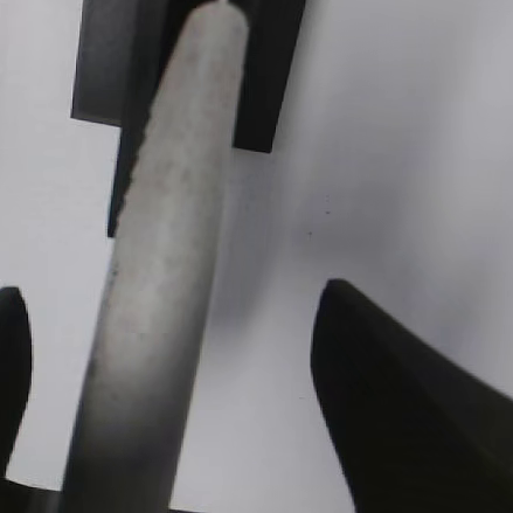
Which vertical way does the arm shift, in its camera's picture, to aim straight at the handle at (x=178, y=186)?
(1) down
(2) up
2
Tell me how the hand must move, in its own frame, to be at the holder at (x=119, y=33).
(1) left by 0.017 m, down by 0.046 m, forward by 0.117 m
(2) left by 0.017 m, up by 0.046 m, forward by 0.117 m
2
